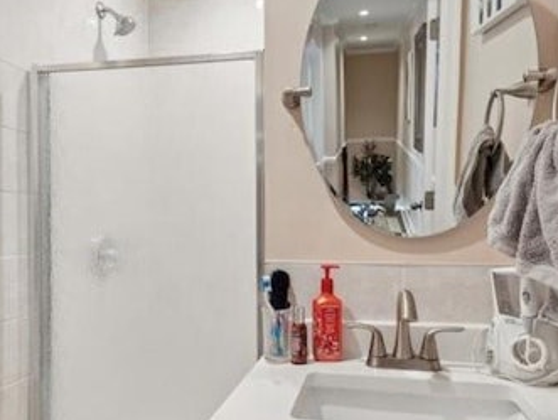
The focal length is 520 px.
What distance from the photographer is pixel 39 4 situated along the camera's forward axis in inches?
65.3

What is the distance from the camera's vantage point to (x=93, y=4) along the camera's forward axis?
6.53 ft

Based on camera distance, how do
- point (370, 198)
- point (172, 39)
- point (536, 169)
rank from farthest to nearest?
point (172, 39) → point (370, 198) → point (536, 169)

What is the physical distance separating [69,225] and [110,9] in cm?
100

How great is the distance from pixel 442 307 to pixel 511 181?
43 cm

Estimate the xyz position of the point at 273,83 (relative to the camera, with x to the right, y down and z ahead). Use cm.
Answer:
(-2, -33, 137)

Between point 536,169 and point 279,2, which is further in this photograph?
point 279,2

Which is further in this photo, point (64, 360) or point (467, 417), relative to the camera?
point (64, 360)

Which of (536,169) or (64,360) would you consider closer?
(536,169)

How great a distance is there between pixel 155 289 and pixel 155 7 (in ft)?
5.07

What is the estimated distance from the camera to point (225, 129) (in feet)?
4.77

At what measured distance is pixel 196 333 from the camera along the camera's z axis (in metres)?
1.48

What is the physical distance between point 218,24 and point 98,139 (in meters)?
1.08

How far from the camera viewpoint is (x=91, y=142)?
1.55 m

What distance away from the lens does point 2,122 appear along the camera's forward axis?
1.48 meters

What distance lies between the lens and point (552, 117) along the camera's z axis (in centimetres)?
125

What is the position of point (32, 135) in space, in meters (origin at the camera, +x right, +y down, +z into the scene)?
(-0.76, -0.23, 1.57)

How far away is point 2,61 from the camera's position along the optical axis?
58.2 inches

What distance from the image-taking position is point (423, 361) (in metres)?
1.19

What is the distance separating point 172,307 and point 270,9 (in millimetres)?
868

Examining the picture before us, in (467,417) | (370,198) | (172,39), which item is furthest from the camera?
(172,39)

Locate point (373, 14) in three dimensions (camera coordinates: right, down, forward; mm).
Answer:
(235, -492, 1323)

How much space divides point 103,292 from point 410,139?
0.98 metres
